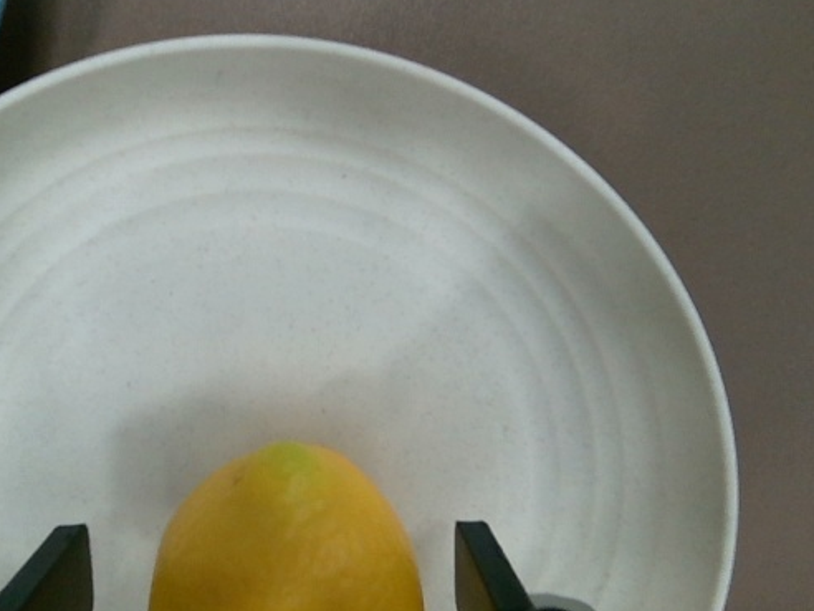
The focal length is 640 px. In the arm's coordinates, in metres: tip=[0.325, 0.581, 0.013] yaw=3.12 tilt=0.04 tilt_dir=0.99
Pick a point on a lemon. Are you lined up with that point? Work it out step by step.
Lemon: pixel (287, 582)
Spot straight below the gripper: (273, 535)
Gap right in the picture ≈ 0.006 m
Gap up in the picture ≈ 0.012 m (measured in the arm's xy plane; from this camera angle, the point appears below the landing spot)
Picture right, in the arm's axes = (cos(yaw), sin(yaw)) = (cos(3.12), sin(3.12)) = (-1.000, 0.022)
Picture up, in the arm's axes = (-sin(yaw), cos(yaw)) = (-0.022, -1.000)
Move = gap right × picture right + gap up × picture up = 0.006 × (-1.000, 0.022) + 0.012 × (-0.022, -1.000) = (-0.006, -0.012) m
New position = tip + move = (0.325, 0.581) + (-0.006, -0.012) = (0.319, 0.569) m
Distance to move = √((-0.006)² + (-0.012)²) = 0.013 m
Lined up (within 0.02 m)? 0.013 < 0.02, so yes
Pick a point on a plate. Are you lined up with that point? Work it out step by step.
Plate: pixel (278, 234)
Spot straight below the gripper: (273, 535)
Gap right in the picture ≈ 0.003 m
Gap up in the picture ≈ 0.076 m
Picture right, in the arm's axes = (cos(yaw), sin(yaw)) = (cos(3.12), sin(3.12)) = (-1.000, 0.022)
Picture up, in the arm's axes = (-sin(yaw), cos(yaw)) = (-0.022, -1.000)
Move = gap right × picture right + gap up × picture up = 0.003 × (-1.000, 0.022) + 0.076 × (-0.022, -1.000) = (-0.005, -0.076) m
New position = tip + move = (0.325, 0.581) + (-0.005, -0.076) = (0.320, 0.505) m
Distance to move = √((-0.005)² + (-0.076)²) = 0.076 m
Lined up (within 0.02 m)? 0.076 ≥ 0.02, so no
